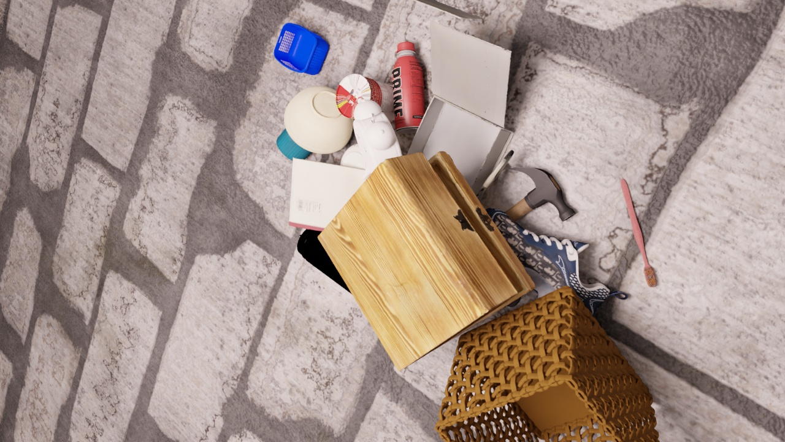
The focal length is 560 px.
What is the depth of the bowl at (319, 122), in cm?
118.2
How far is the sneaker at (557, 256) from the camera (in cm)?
96.2
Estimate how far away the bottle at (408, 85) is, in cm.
112.8
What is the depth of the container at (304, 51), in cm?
128.0
